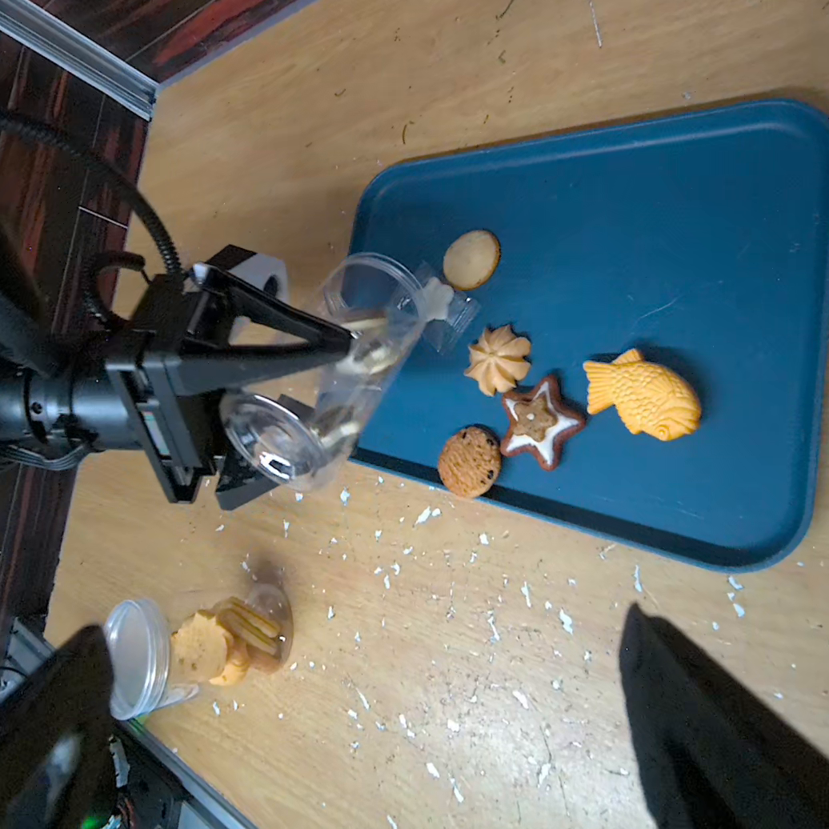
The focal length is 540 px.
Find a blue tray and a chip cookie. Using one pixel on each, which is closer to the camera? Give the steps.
Blue tray: pixel (664, 226), depth ≈ 30.2 cm
Chip cookie: pixel (472, 454), depth ≈ 33.4 cm
Compare the depths: 30.2 < 33.4
Closer to the camera: blue tray
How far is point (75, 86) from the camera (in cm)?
77.2
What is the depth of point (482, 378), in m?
0.345
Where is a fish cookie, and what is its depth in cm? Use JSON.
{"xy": [632, 383], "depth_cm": 28.2}
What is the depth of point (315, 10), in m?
0.572
